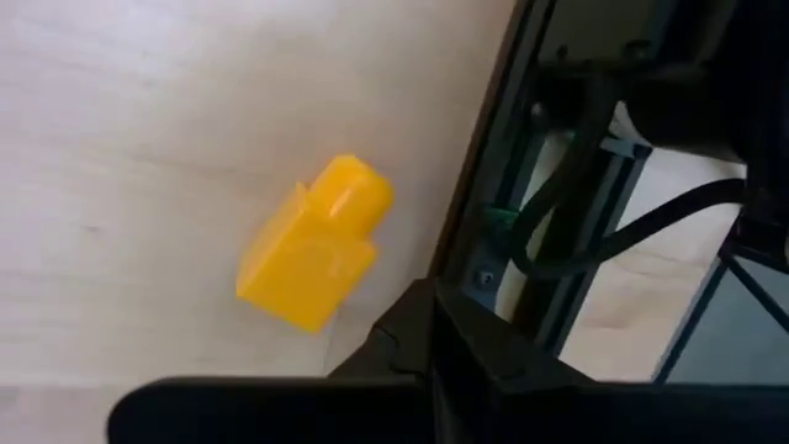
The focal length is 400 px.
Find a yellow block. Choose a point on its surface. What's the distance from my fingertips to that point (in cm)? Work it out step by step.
Where the fingertips would meet: at (435, 293), depth ≈ 10.9 cm
Yellow block: at (311, 254), depth ≈ 12.7 cm
Forward = object depth − fingertip depth = 12.7 − 10.9 = 1.8 cm
Right of the fingertips ≈ -3.8 cm
Down from the fingertips ≈ -0.9 cm
Total distance = √(forward² + right² + down²) = √(1.8² + (-3.8)² + (-0.9)²) = 4.3 cm
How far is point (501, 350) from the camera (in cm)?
6.6
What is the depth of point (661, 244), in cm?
21.2
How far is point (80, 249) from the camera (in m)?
0.134
